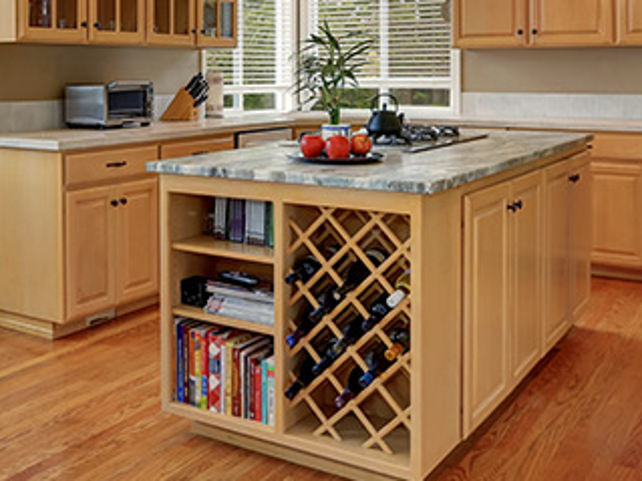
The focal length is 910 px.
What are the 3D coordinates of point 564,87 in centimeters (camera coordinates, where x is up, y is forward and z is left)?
(98, 593, -151)

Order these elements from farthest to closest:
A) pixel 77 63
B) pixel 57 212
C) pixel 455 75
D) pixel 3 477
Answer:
pixel 455 75 → pixel 77 63 → pixel 57 212 → pixel 3 477

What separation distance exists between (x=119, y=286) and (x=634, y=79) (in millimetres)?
3394

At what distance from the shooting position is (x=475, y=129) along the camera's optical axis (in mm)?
5681

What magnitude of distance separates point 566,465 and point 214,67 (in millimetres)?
3855

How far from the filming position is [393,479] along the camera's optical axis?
2.79 meters

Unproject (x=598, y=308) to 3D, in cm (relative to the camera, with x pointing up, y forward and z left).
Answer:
(-31, 488, -135)

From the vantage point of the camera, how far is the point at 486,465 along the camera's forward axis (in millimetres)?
2993

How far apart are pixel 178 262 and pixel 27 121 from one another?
1.95m

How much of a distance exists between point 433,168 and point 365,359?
23.4 inches

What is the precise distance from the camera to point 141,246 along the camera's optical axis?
4.45 metres

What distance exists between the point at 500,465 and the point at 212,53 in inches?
150

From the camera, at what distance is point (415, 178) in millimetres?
2532

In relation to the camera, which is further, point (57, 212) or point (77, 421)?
point (57, 212)

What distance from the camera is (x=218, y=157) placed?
9.96 ft

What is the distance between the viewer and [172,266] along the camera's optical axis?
116 inches

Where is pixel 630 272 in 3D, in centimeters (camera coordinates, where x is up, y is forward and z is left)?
(-15, 547, -170)

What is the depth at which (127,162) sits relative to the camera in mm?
4286

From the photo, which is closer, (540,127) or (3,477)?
(3,477)

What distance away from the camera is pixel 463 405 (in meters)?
2.93

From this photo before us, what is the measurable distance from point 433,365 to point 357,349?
0.22 m

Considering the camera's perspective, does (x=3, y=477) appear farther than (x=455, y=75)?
No

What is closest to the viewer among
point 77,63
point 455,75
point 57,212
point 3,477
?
point 3,477
